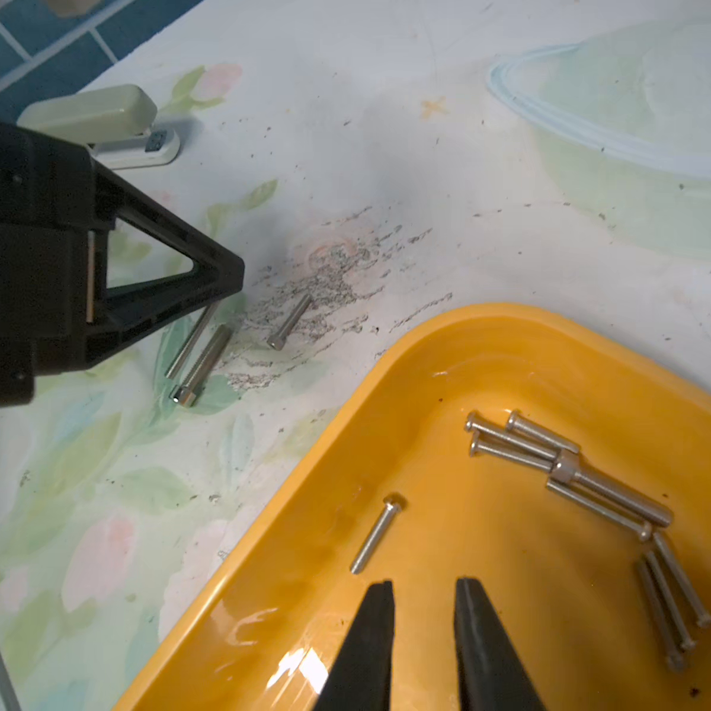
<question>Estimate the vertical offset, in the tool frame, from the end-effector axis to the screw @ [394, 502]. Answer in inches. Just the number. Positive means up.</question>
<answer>-1.8</answer>
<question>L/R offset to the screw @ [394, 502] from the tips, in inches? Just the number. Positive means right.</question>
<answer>-0.4</answer>
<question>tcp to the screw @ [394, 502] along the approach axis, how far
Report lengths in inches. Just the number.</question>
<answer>3.0</answer>
